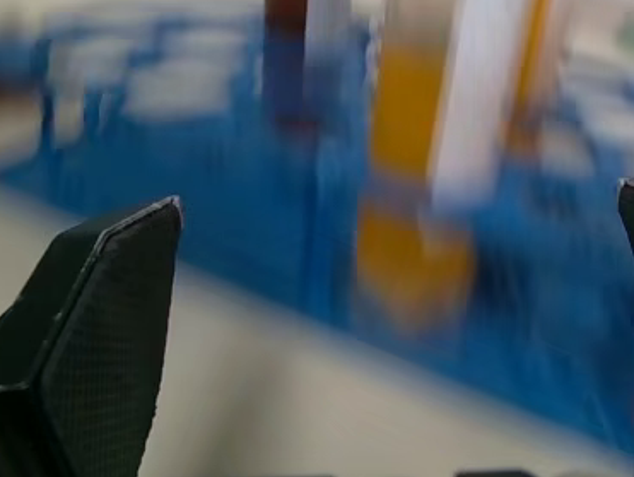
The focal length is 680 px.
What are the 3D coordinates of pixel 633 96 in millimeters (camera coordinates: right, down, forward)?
(110, -49, 227)

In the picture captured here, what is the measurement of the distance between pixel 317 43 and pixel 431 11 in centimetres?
9.5

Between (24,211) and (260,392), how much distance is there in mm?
100

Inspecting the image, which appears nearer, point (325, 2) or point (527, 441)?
point (527, 441)

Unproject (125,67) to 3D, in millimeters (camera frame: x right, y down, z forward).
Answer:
(-60, -54, 211)

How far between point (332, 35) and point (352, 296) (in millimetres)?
97

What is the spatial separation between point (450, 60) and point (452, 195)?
0.029m

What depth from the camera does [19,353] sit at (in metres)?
0.063

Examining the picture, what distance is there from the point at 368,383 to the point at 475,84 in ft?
0.238

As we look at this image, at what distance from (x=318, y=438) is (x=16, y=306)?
0.086m

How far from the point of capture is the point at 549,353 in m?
0.150

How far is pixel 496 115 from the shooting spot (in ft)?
0.438

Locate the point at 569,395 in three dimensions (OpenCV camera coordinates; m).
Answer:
(0.055, 0.034, 0.147)

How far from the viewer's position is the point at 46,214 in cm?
20.1

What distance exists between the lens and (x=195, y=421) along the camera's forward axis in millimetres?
141

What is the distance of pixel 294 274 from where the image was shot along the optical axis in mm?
165

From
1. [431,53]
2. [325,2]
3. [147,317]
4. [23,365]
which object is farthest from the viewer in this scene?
[325,2]

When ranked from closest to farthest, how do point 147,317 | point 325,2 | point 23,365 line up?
point 23,365 < point 147,317 < point 325,2

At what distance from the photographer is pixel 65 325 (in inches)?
2.61

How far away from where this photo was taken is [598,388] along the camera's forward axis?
0.145m

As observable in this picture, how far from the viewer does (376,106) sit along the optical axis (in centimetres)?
14.3

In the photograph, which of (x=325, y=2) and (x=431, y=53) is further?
(x=325, y=2)

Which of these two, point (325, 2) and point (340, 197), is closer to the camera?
point (340, 197)
